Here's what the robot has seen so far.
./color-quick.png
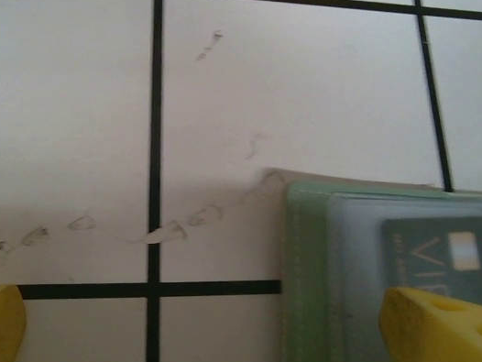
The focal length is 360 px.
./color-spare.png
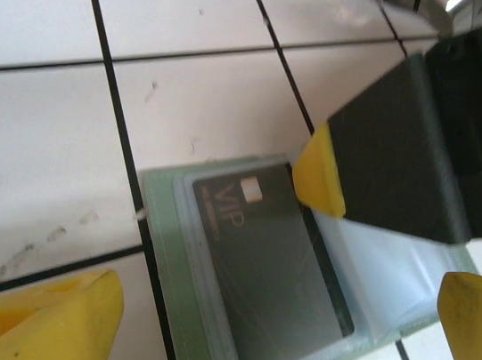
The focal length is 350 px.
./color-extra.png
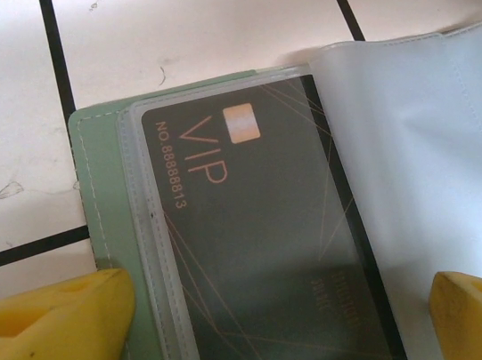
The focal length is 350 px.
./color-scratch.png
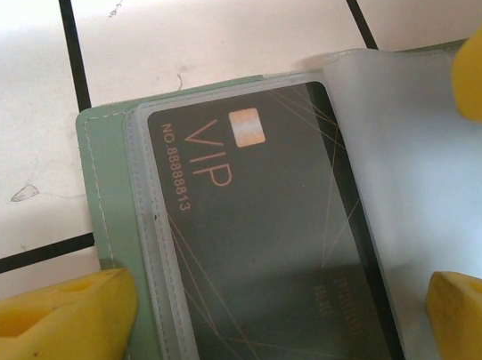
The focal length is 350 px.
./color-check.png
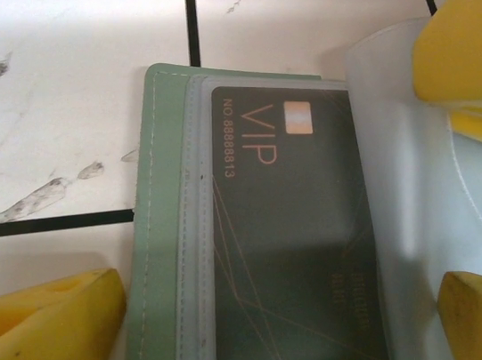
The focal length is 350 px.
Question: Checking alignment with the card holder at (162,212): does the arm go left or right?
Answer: left

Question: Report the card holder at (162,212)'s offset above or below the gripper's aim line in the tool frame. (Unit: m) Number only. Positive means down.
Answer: -0.017

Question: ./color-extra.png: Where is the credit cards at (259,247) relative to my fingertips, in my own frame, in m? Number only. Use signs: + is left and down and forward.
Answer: [0.006, -0.007, 0.008]

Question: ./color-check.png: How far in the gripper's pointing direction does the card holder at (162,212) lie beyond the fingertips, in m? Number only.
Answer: 0.010

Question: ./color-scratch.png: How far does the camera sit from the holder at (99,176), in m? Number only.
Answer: 0.102

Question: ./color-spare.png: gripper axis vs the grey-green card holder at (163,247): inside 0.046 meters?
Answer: no

